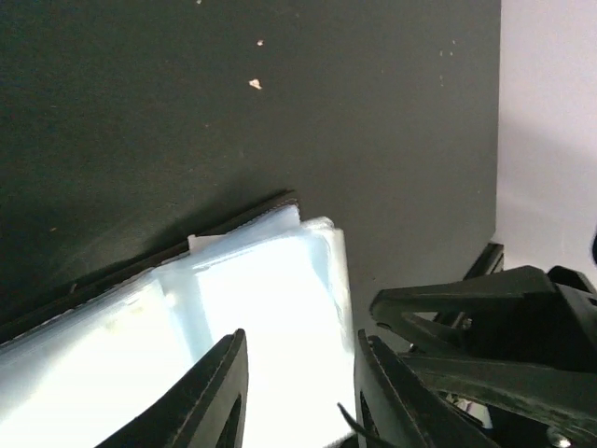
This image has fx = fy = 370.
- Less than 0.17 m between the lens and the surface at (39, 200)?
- Yes.
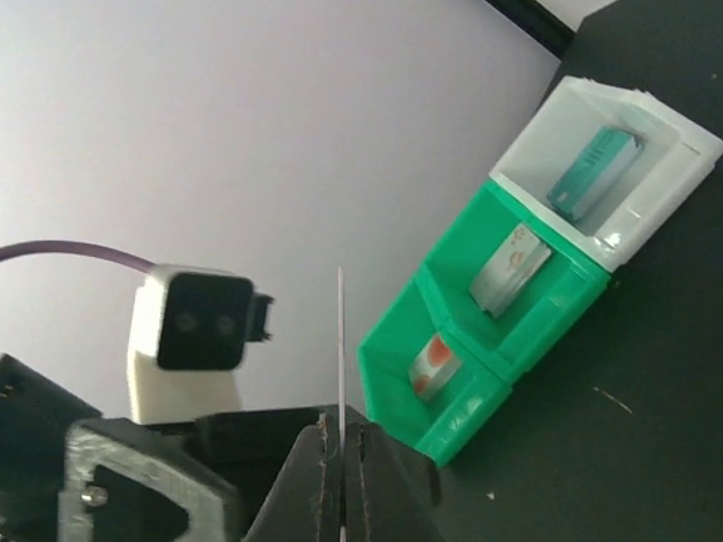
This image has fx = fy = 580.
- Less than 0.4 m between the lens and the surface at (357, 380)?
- No.
